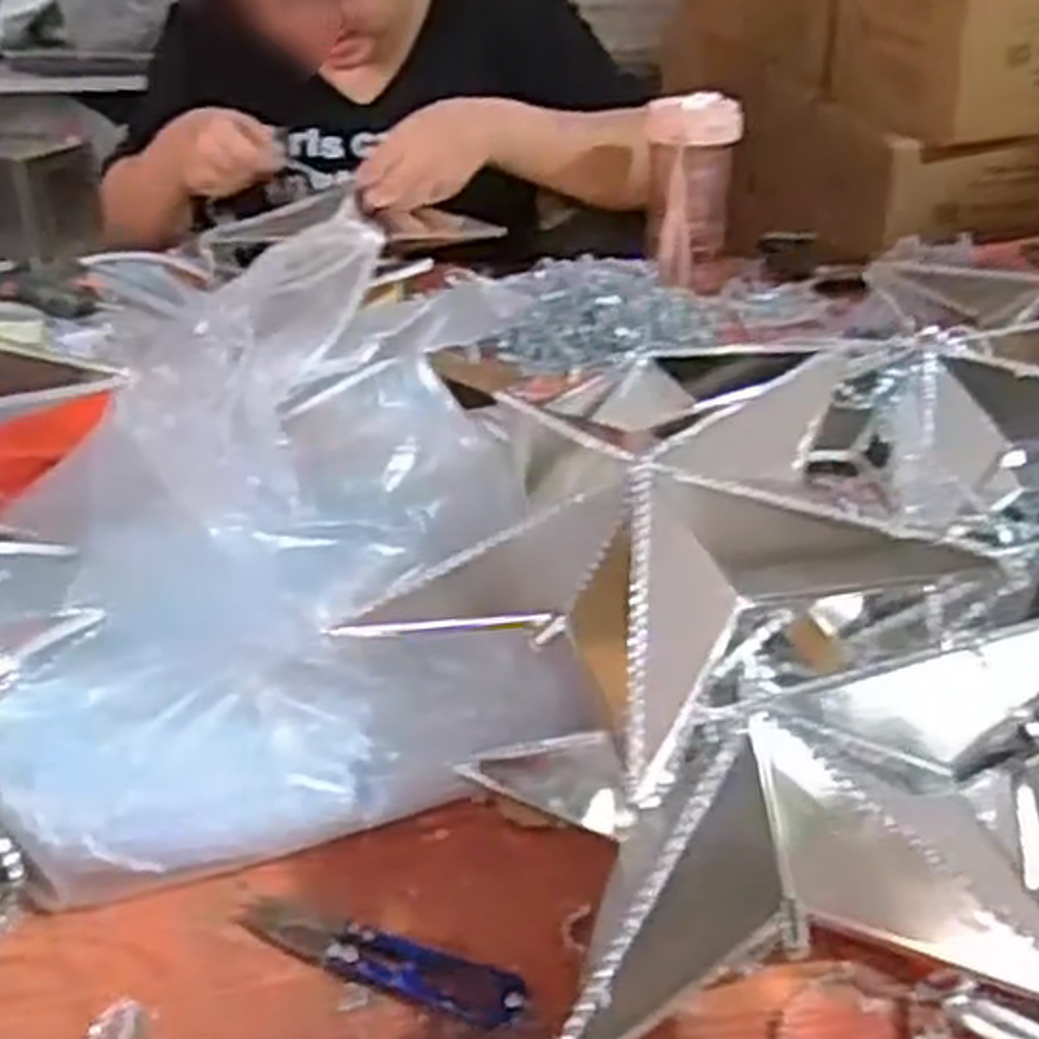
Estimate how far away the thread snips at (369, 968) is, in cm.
48.5
